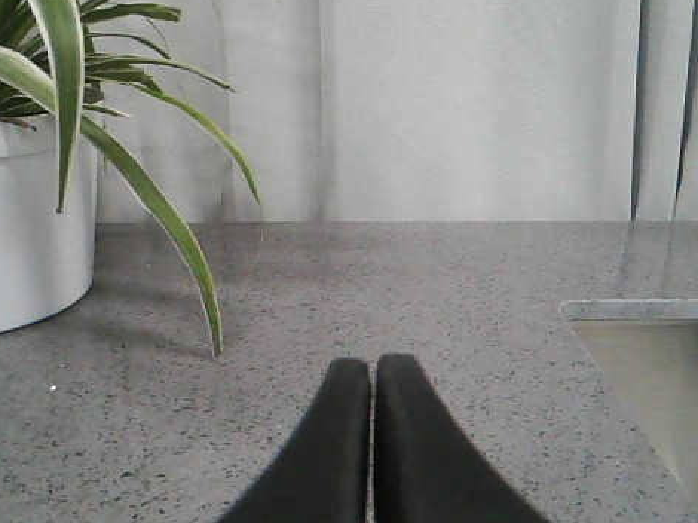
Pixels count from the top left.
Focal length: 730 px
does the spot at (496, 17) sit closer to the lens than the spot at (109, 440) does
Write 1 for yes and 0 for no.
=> 0
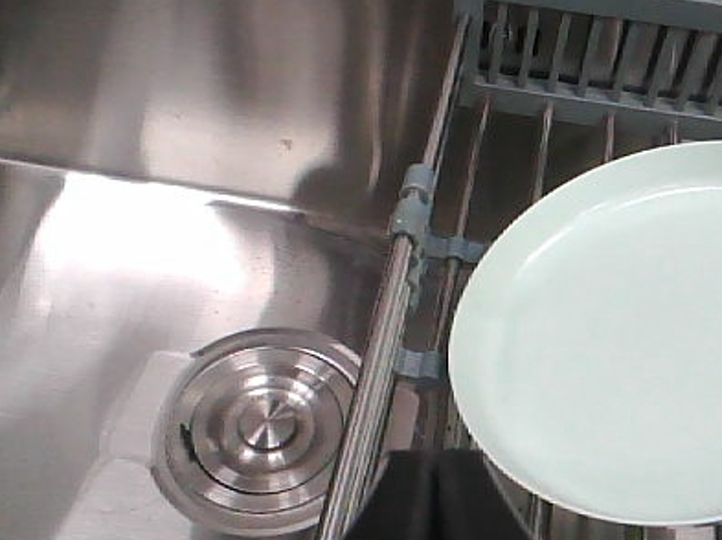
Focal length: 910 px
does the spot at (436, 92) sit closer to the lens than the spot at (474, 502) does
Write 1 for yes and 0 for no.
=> 0
